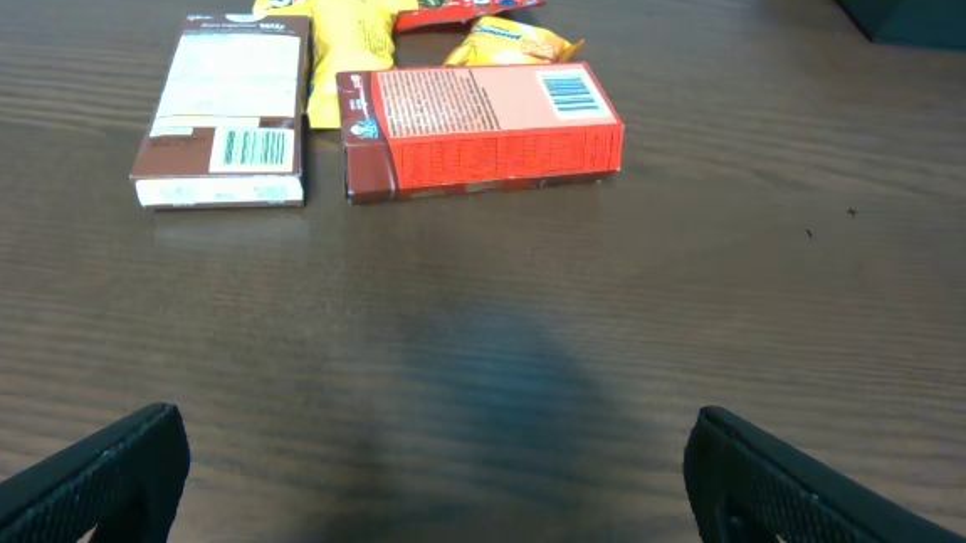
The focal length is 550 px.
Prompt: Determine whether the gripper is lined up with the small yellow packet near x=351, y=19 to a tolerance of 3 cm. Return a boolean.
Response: false

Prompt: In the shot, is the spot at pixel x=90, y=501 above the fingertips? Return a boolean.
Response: false

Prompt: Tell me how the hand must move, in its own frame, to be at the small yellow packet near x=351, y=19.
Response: 4.9 cm left, 4.8 cm up and 28.4 cm forward

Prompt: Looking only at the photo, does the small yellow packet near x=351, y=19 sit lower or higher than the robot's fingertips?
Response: higher

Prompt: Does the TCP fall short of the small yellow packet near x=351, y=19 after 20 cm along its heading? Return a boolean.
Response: true

